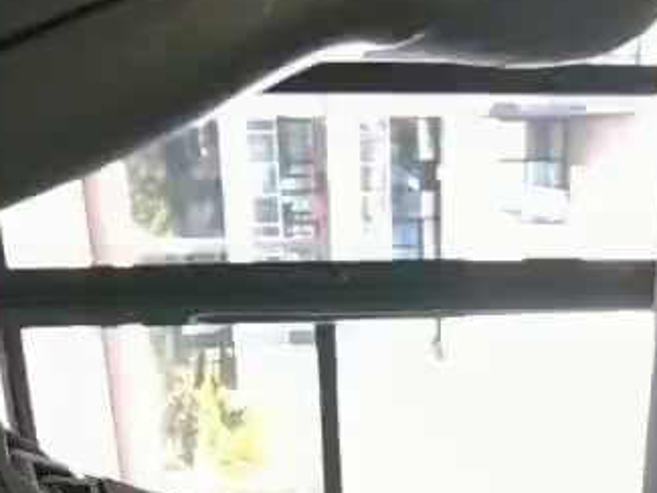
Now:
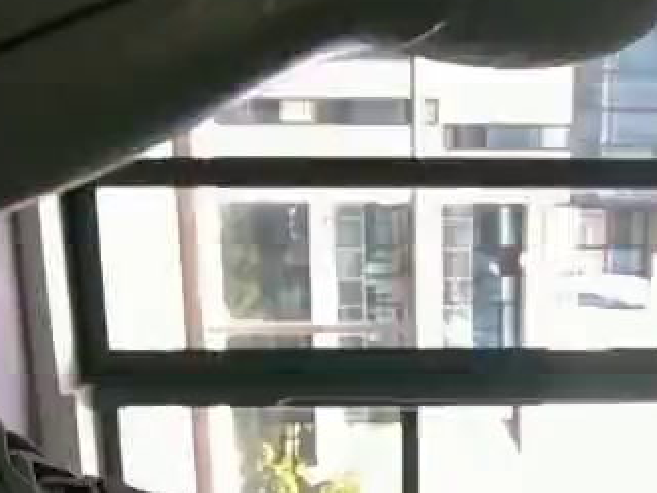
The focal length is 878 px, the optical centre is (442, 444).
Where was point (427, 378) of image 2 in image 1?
[345, 291]
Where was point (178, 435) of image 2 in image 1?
[89, 359]
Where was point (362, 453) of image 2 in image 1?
[284, 373]
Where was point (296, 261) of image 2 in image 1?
[206, 177]
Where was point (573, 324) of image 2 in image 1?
[493, 237]
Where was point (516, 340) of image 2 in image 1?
[436, 253]
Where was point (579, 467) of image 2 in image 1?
[497, 380]
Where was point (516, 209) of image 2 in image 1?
[434, 122]
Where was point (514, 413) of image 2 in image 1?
[436, 329]
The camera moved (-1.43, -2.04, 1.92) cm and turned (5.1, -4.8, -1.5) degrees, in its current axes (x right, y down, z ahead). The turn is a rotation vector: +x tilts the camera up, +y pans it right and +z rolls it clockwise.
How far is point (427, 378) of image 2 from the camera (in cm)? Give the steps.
Same point in image 1: (345, 291)
Lens distortion: small
Without the rotation = (345, 291) rotated by (-5.1, 4.8, 1.5) degrees = (423, 370)
Disparity in y = 370 − 378 = -8 px, too small to triangulate
Estimated depth ≈ 255.0 cm
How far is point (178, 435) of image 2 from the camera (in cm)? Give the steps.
Same point in image 1: (89, 359)
Lens distortion: small
Without the rotation = (89, 359) rotated by (-5.1, 4.8, 1.5) degrees = (175, 431)
Disparity in y = 431 − 435 = -4 px, too small to triangulate
Estimated depth ≈ 258.3 cm
